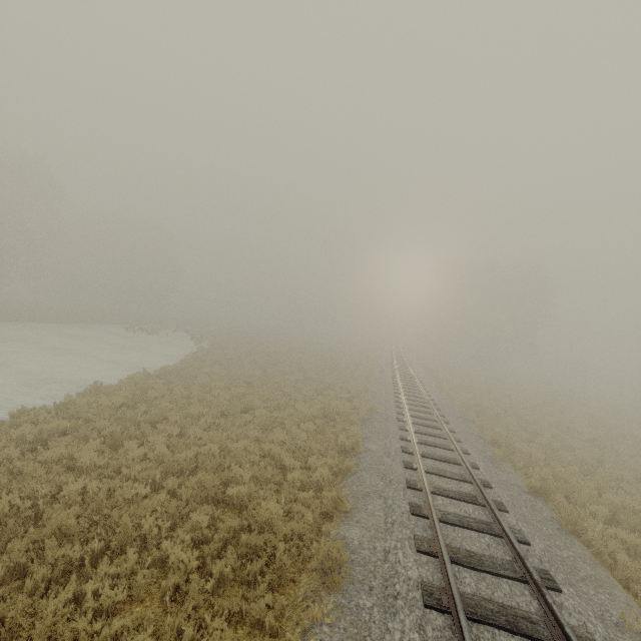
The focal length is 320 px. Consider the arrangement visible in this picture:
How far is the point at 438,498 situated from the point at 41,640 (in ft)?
25.5

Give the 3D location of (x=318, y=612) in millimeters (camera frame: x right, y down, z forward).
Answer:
(-22, 4309, 4730)

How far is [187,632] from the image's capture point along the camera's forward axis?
4.40m

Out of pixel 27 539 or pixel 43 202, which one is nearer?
pixel 27 539

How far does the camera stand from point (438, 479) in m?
9.31

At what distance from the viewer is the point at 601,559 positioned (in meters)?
7.50

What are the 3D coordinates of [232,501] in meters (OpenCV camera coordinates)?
(-2.08, 4.30, 7.62)

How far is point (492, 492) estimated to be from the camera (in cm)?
902

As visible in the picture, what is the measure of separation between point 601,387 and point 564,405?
29985 mm

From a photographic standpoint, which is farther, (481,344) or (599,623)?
(481,344)

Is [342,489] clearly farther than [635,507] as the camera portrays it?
No

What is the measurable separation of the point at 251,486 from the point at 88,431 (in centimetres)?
537

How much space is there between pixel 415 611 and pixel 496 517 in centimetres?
385

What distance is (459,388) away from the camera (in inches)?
1106

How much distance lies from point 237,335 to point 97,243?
1166 inches

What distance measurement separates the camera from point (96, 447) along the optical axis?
8.92 m

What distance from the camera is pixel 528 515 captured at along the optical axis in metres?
8.38

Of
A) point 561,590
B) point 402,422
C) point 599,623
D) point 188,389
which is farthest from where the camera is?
point 188,389

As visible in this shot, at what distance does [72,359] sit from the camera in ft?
69.1

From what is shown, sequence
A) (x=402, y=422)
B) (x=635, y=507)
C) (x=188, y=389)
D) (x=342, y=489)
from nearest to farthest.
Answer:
(x=342, y=489) < (x=635, y=507) < (x=402, y=422) < (x=188, y=389)

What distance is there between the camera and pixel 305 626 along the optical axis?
4.64m
